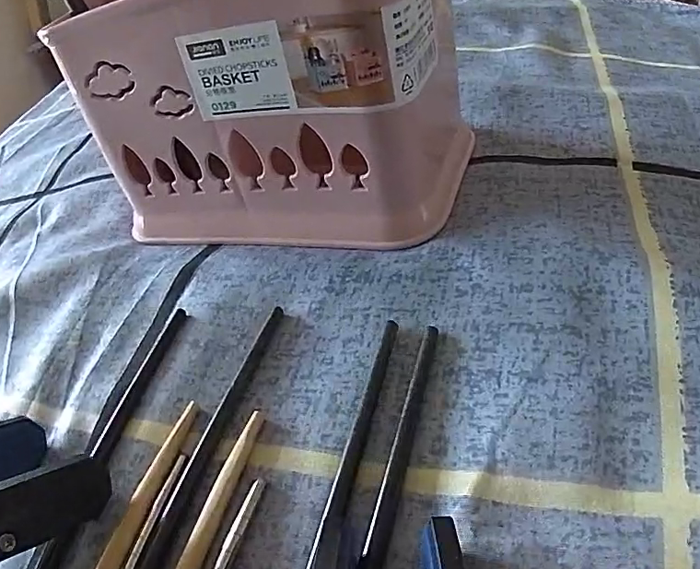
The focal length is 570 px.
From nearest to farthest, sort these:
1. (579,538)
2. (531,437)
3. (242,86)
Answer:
(579,538), (531,437), (242,86)

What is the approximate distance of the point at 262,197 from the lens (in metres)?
0.213

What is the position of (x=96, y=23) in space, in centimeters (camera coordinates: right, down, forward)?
(-9.0, -9.7, 17.3)

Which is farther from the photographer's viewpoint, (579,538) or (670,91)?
(670,91)

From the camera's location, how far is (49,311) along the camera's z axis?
21.9cm

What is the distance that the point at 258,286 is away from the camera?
0.196m

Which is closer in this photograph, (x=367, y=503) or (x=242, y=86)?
(x=367, y=503)

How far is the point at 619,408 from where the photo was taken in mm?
131

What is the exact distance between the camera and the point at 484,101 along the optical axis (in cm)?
27.8

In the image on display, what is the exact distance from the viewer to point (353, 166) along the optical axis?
0.193m

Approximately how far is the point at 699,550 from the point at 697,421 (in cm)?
3.6

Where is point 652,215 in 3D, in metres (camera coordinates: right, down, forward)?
(0.110, -0.030, 0.188)

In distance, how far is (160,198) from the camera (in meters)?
0.232

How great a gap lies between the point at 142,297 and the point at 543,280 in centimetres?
14.5

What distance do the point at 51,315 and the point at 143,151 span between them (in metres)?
0.078

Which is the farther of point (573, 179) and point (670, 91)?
point (670, 91)

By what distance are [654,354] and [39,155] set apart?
42.1cm

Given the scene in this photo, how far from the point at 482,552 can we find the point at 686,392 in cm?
7.1

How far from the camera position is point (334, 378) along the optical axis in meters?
0.160

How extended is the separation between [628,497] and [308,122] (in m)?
0.146

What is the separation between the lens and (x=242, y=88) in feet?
0.591

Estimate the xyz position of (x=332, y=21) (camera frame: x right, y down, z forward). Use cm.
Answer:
(-0.6, -7.8, 15.4)

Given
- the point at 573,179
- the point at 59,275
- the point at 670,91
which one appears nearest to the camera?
the point at 573,179
